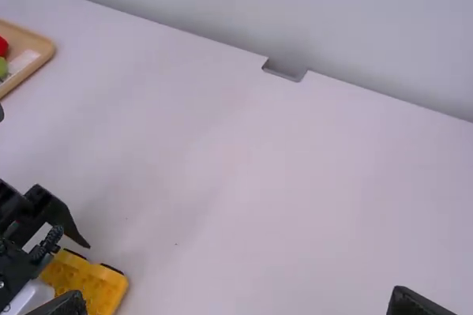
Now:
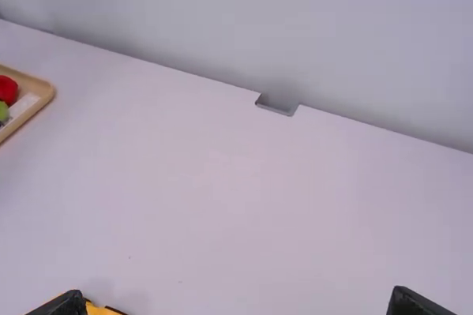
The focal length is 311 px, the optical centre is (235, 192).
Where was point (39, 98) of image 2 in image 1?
[39, 54]
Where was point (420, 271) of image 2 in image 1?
[420, 244]
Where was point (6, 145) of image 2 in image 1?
[5, 102]
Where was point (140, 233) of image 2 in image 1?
[139, 194]
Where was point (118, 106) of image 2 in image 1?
[120, 66]
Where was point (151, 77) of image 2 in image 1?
[155, 37]
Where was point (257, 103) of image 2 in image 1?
[263, 67]
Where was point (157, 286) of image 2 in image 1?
[153, 246]
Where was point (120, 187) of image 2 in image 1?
[119, 148]
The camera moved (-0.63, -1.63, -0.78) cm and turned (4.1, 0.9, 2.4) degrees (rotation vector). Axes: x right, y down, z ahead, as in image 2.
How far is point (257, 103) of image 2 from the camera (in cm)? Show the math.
In image 1: (263, 67)
Lens distortion: small
Without the rotation = (263, 67) rotated by (-4.1, -0.9, -2.4) degrees = (253, 91)
Disparity in y = 91 - 103 = -12 px
Pixels from centre = 91 - 192 = -101 px
Depth = (focal length * move down - pixels from centre * move ahead) / disparity = (311 * (-1.63) - (-101) * (-0.78)) / (-12) = (-506.93 - 78.78) / (-12) = -585.71 / (-12) = 48.8 cm
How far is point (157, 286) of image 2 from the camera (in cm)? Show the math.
In image 1: (153, 246)
Lens distortion: small
Without the rotation = (153, 246) rotated by (-4.1, -0.9, -2.4) degrees = (149, 273)
Disparity in y = 273 - 286 = -13 px
Pixels from centre = 273 - 192 = 81 px
Depth = (focal length * move down - pixels from centre * move ahead) / disparity = (311 * (-1.63) - 81 * (-0.78)) / (-13) = (-506.93 - (-63.18)) / (-13) = -443.75 / (-13) = 34.1 cm
